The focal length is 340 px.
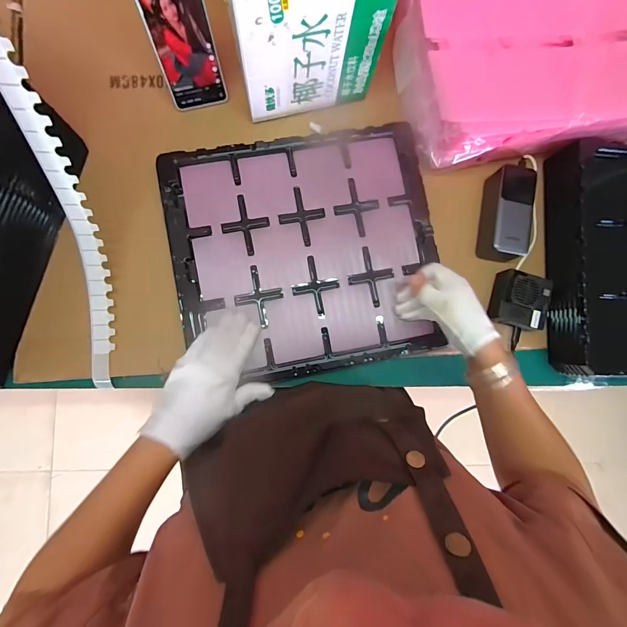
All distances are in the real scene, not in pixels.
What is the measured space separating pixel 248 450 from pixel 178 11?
0.520 metres

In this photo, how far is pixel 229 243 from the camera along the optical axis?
0.472 m

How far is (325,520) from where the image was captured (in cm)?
27.2

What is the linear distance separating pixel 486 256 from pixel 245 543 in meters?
0.488

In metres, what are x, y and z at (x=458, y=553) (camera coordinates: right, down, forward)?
(0.096, 0.159, 0.224)

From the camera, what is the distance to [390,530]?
252 millimetres

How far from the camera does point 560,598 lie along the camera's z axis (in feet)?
0.654

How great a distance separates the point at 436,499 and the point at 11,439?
4.530ft

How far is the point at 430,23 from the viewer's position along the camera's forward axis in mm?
399

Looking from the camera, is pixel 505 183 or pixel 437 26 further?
pixel 505 183

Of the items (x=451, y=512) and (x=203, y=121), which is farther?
(x=203, y=121)

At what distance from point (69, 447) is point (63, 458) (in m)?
0.036

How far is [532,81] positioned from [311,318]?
0.401m

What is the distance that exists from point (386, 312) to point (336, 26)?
1.149ft

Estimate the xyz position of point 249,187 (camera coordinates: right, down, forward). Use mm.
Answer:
(-93, -182, 486)

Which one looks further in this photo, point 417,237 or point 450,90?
point 417,237

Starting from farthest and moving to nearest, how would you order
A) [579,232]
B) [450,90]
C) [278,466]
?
[579,232] → [450,90] → [278,466]

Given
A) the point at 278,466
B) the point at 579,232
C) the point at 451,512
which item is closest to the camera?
the point at 451,512

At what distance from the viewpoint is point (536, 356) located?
1.727 ft

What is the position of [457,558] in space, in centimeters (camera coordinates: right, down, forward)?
(9.6, 16.3, 22.4)

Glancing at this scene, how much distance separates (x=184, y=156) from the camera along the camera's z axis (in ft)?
1.544

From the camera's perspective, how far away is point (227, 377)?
422 mm

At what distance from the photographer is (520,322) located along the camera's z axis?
486mm
